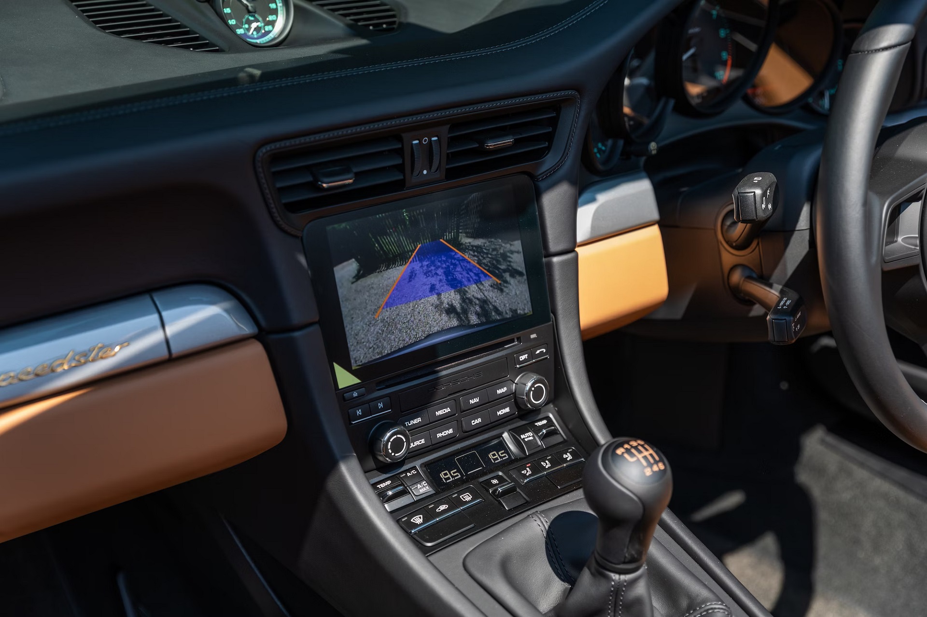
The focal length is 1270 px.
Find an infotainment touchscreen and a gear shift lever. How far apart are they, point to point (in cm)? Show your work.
Infotainment touchscreen: at (428, 274), depth ≈ 104.7 cm
Gear shift lever: at (625, 500), depth ≈ 87.0 cm
Difference across the image ≈ 21.4 cm
Depth difference = 104.7 - 87.0 = 17.7 cm
Distance = √(difference across the image² + depth difference²) = √(21.4² + 17.7²) = 27.8 cm
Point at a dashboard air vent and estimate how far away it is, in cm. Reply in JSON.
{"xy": [338, 173], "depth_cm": 96.1}
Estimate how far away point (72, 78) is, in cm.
95.4
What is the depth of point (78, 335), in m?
0.901
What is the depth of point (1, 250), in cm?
86.8
